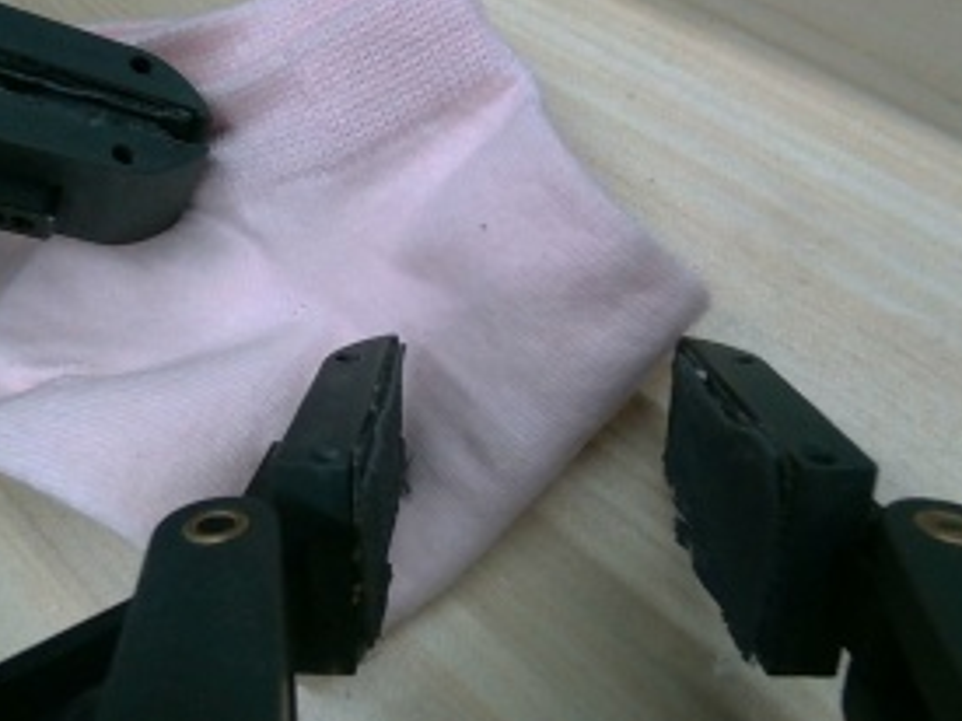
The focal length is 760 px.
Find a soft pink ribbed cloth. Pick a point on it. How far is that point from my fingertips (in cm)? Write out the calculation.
Where the fingertips would meet: at (531, 397), depth ~ 11.2 cm
Soft pink ribbed cloth: at (404, 215), depth ~ 10.5 cm
Ahead = object depth - fingertip depth = 10.5 - 11.2 = -0.7 cm
Right of the fingertips ~ -1.8 cm
Down from the fingertips ~ -2.5 cm
Distance = sqrt(ahead**2 + right**2 + down**2) = sqrt((-0.7)**2 + (-1.8)**2 + (-2.5)**2) = 3.2 cm
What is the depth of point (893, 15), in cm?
13.4
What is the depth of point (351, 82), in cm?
11.8
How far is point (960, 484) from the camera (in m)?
0.105
